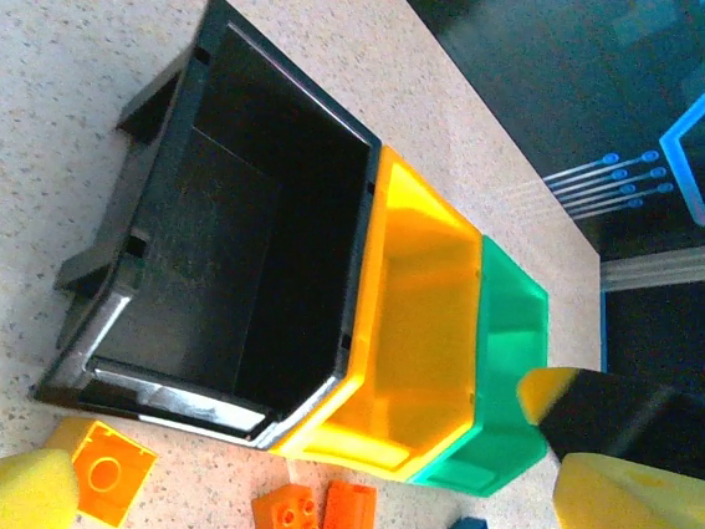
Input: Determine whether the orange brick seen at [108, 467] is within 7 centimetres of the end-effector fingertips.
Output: nope
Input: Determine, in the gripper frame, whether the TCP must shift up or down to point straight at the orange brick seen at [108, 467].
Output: down
